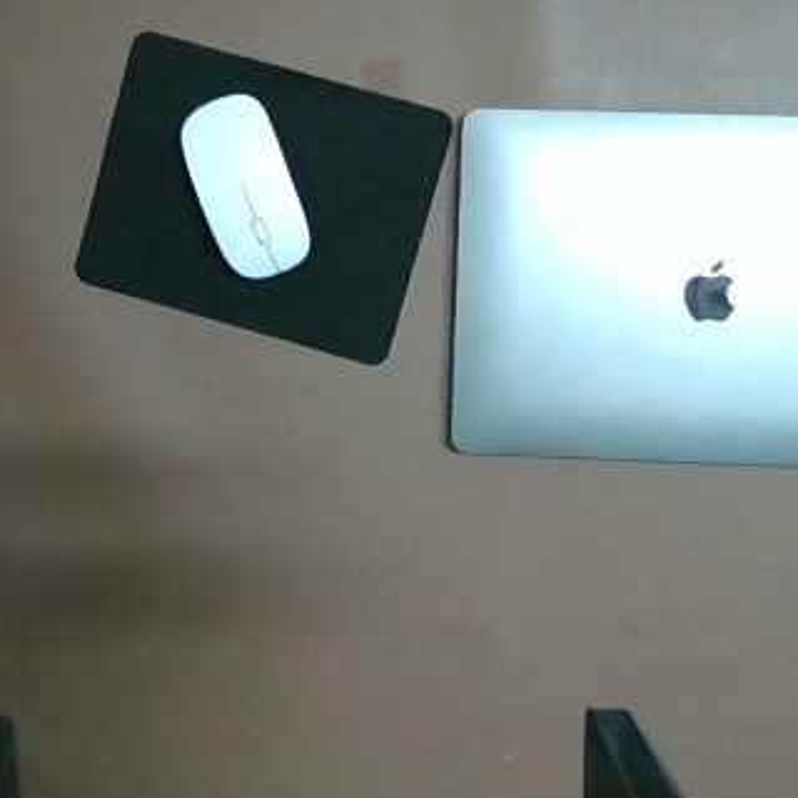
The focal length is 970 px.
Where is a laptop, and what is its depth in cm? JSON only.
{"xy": [694, 288], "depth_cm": 58.5}
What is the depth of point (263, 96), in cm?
60.1
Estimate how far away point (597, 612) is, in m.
0.615
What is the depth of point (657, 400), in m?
0.593
